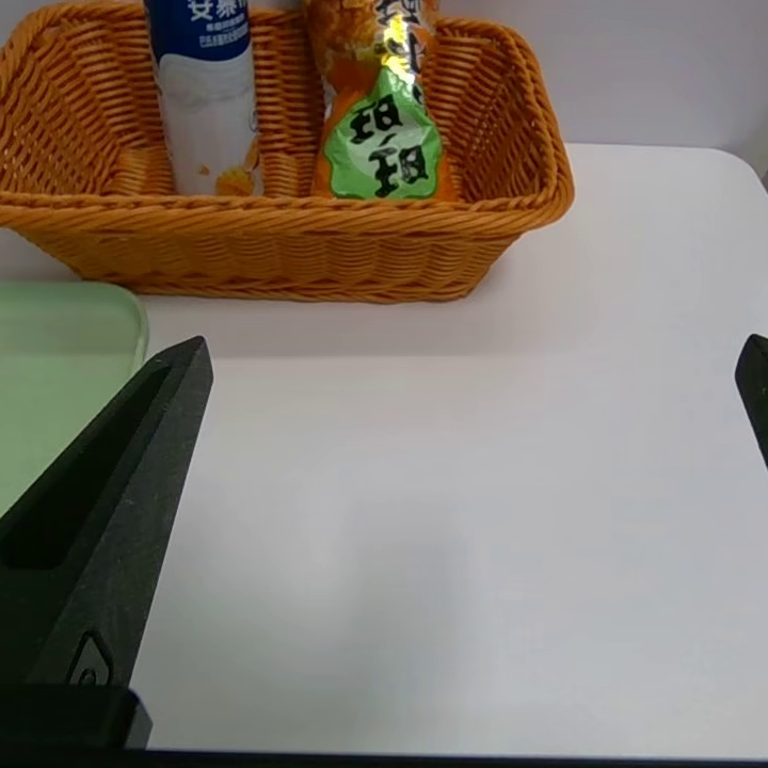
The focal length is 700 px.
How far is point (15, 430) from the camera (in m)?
0.325
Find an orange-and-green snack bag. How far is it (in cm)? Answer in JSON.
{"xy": [377, 106], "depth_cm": 35.5}
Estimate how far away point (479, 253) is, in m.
0.351
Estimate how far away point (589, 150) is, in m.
0.506
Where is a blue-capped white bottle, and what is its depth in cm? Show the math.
Location: (201, 81)
Opposite edges: (159, 100), (254, 93)
Size in the image = √((254 − 159)² + (100 − 93)²) = 95 px
Real size ≈ 4.6 cm
Distance from the camera = focal length × real size ÷ size in the image = 700 × 4.6 ÷ 95 = 33.9 cm
